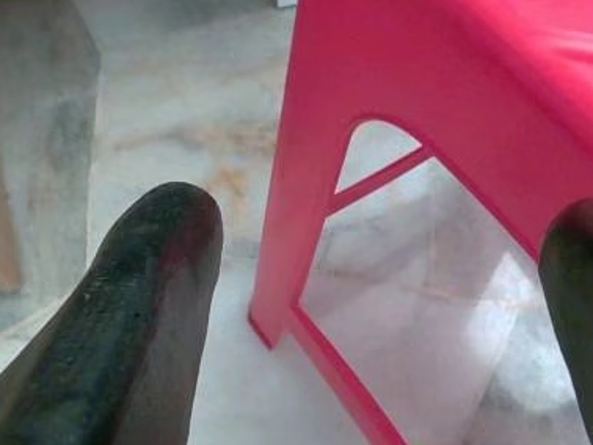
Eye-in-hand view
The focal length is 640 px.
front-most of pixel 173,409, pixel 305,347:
pixel 173,409
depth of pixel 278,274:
0.459m
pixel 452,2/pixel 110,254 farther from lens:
pixel 452,2
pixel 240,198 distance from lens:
0.661m
